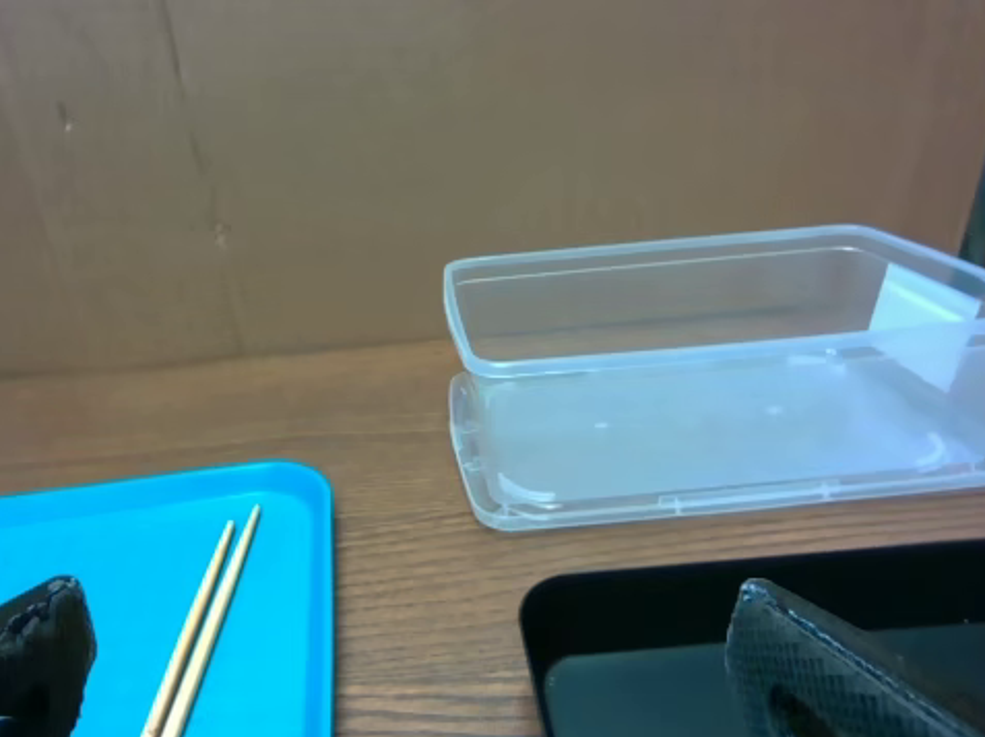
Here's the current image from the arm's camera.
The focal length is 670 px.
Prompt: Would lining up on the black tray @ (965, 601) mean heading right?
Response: yes

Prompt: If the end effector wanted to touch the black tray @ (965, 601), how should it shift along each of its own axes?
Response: right 0.248 m, down 0.146 m, forward 0.156 m

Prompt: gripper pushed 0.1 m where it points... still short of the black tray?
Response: yes

